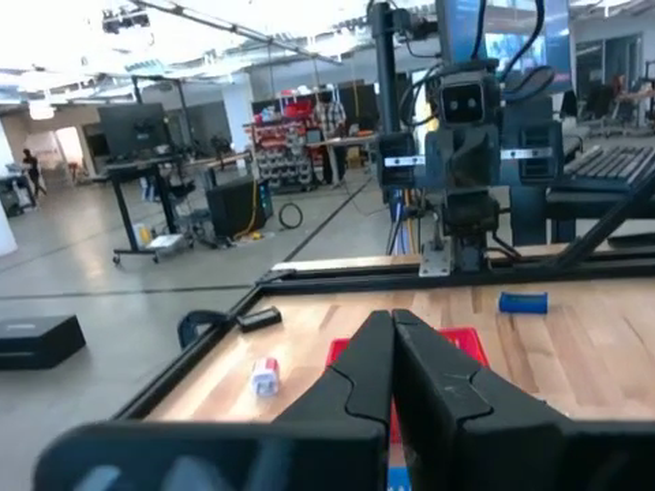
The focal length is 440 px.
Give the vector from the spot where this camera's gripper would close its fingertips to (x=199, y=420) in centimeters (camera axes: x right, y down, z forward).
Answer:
(-15.1, 16.6, 36.5)

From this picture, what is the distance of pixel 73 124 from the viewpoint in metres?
5.348

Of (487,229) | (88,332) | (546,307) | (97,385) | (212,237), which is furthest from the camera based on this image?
(212,237)

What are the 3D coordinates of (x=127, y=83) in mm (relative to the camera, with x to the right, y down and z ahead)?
(-2314, -1878, 5245)

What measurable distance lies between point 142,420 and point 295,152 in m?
5.052

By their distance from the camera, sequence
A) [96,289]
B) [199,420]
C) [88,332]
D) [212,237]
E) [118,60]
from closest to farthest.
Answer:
[199,420] < [88,332] < [96,289] < [212,237] < [118,60]

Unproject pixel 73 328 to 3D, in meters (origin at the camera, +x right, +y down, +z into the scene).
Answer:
(-1.516, 0.493, 2.699)

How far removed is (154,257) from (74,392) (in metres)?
2.224

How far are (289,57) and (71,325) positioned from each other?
12.524 feet

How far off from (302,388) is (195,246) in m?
4.203

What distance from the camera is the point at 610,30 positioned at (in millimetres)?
4348

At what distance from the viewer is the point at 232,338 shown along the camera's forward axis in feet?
2.131

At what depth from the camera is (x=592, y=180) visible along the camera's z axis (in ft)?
2.828

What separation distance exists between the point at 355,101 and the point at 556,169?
16.669 feet

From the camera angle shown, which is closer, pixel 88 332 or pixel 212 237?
pixel 88 332

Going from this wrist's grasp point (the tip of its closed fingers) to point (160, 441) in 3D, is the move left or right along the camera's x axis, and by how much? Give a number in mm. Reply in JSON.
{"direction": "left", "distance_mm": 29}

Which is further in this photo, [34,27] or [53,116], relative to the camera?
[53,116]

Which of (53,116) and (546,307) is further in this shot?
(53,116)

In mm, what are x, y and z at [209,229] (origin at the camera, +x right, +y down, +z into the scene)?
(-1180, -157, 4517)

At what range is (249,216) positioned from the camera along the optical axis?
4568 mm

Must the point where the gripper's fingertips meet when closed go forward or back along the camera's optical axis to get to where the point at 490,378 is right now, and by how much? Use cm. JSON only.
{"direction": "back", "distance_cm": 4.1}

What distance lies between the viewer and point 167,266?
3.996 m

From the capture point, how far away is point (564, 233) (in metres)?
0.946

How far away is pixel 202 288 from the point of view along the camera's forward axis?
10.911 ft

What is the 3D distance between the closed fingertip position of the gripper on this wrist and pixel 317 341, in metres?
0.507

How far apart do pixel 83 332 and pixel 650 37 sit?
224.50 inches

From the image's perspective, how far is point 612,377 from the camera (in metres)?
0.422
